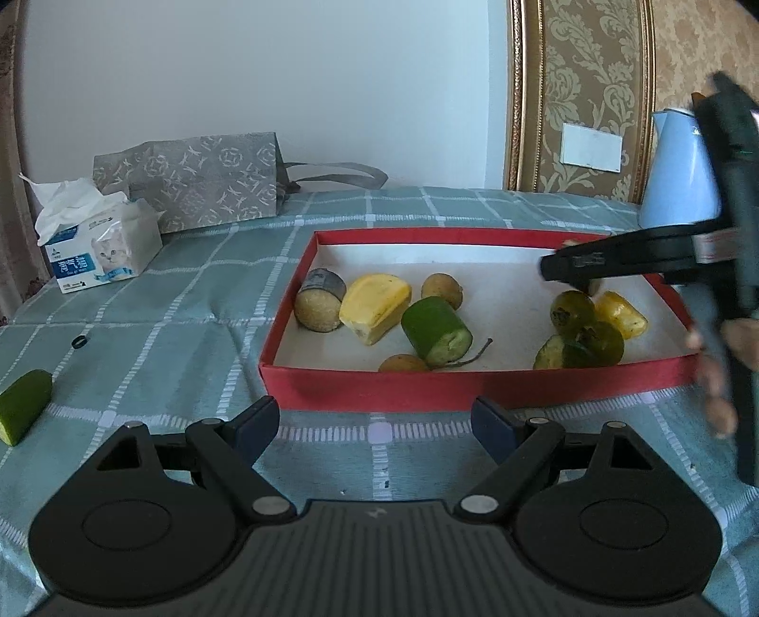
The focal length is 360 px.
Prompt: Set the gripper width for the green cucumber chunk at x=439, y=335: how wide is it, in mm? Roughly is fine. Just the number.
Response: 32

Prompt: Please compare the green cucumber chunk at x=439, y=335 and the tissue pack at x=112, y=245 and say which is nearer to the camera.
Response: green cucumber chunk

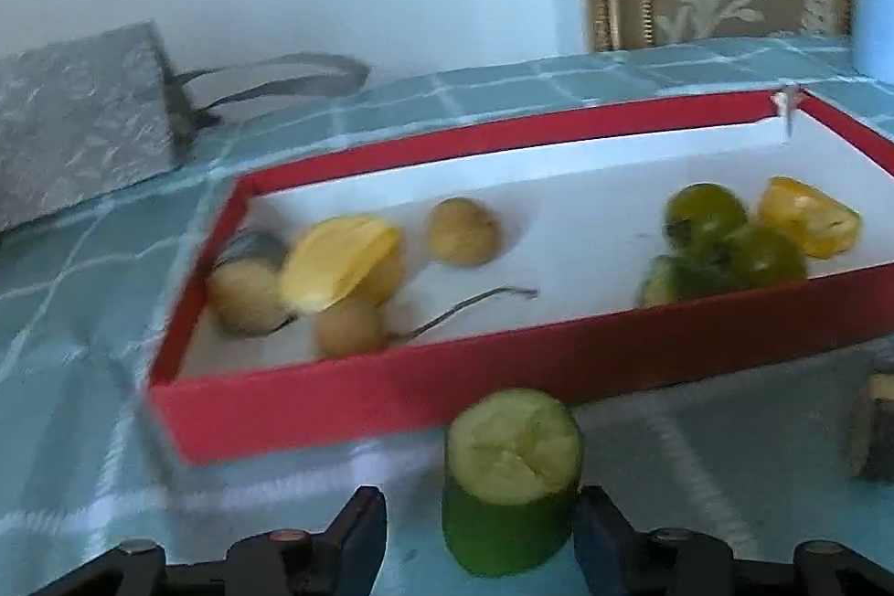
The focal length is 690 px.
Prompt: Set the gripper width for the green cucumber stub at x=514, y=450: how wide is it, in mm? Roughly is fine. Just the number.
Response: 28

Prompt: Please compare the green cucumber stub at x=514, y=450 and the red box at x=239, y=413 and say which is nearer to the camera.
Response: green cucumber stub

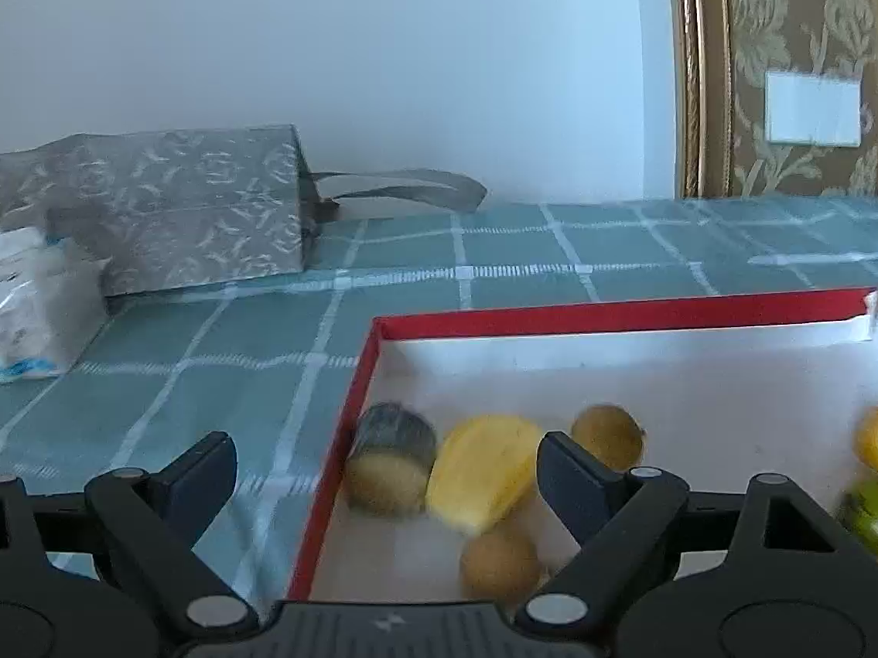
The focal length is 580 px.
Prompt: Set the gripper width for the yellow chunk at x=486, y=458: how wide is it, in mm? Roughly is fine. Just the number.
Response: 36

Prompt: Please compare the yellow chunk at x=486, y=458 and the grey bag at x=181, y=207 and say which is nearer to the camera.
Response: yellow chunk

